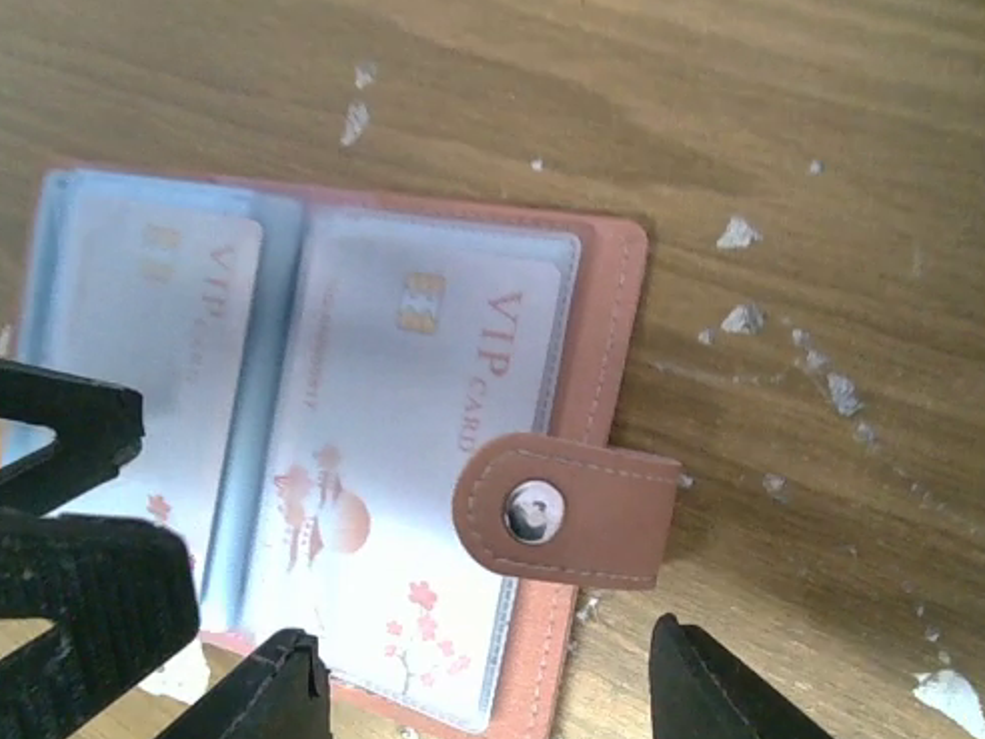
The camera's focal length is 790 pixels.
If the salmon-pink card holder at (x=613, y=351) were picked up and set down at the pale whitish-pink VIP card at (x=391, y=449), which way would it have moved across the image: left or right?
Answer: left
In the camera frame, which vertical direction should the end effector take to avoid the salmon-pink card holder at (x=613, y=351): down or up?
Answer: down
